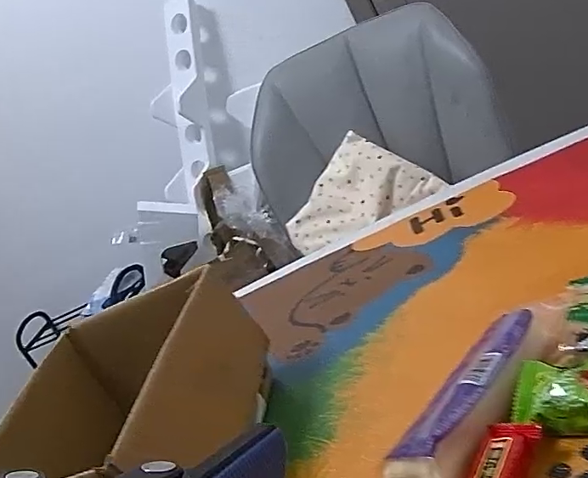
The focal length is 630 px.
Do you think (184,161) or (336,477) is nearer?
(336,477)

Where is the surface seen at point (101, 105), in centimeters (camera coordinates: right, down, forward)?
(-68.8, -46.0, 212.3)

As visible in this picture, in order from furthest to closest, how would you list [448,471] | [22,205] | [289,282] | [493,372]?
[22,205] > [289,282] > [493,372] > [448,471]

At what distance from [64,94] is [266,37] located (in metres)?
0.751

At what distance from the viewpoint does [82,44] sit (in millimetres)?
2050

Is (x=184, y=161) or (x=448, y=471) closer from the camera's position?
(x=448, y=471)

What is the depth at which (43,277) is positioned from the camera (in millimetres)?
2411

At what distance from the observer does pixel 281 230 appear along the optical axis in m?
1.207

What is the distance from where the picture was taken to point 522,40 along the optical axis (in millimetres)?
1896

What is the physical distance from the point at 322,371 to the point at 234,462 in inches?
13.34

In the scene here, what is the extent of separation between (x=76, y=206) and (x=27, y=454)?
198.6 cm

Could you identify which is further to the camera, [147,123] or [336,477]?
[147,123]

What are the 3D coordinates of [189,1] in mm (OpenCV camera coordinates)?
(-361, -744, 1906)

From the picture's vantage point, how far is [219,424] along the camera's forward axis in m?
0.362

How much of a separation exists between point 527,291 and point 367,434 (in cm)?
14.4

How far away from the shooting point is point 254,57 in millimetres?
2016

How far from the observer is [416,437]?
0.952ft

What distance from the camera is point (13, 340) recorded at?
256.2 centimetres

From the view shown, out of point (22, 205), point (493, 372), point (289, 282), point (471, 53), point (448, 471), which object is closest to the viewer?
point (448, 471)

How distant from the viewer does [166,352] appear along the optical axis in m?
0.357

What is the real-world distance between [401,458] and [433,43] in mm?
931

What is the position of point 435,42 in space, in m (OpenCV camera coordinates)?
(0.238, -0.351, 1.073)

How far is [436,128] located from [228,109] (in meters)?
0.959
